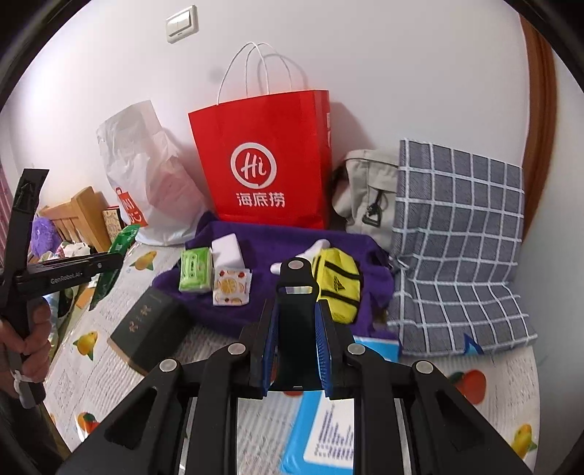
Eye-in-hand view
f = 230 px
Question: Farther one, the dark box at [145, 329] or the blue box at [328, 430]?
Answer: dark box

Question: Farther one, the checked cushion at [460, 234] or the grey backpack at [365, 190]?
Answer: grey backpack

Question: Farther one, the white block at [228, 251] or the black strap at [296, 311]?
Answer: white block

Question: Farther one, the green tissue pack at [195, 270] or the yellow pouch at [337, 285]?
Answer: green tissue pack

